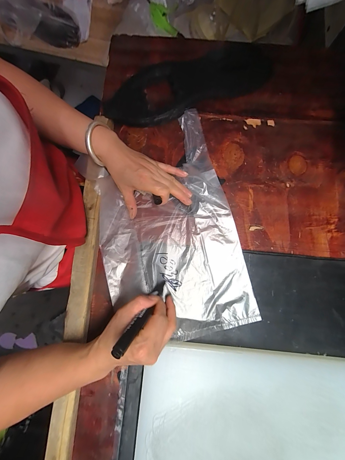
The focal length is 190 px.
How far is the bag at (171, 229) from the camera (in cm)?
33.0
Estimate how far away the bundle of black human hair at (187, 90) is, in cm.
37.1
